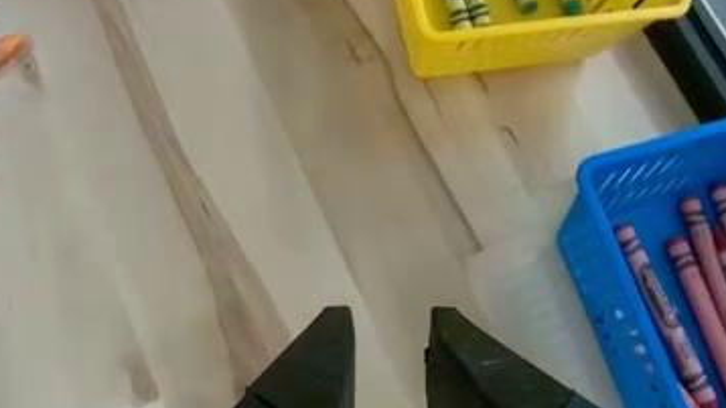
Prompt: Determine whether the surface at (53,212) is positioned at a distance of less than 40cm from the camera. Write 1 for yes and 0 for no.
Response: 1

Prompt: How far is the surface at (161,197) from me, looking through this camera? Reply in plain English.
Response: From the viewpoint of this photo, the surface at (161,197) is 27.2cm away.

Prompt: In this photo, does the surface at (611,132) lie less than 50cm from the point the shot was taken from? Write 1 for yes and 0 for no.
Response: 1

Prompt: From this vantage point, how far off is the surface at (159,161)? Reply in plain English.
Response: The distance between the lens and the surface at (159,161) is 27.7cm.

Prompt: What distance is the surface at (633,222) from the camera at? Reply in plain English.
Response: Seen from the camera, the surface at (633,222) lies at a depth of 29.4cm.

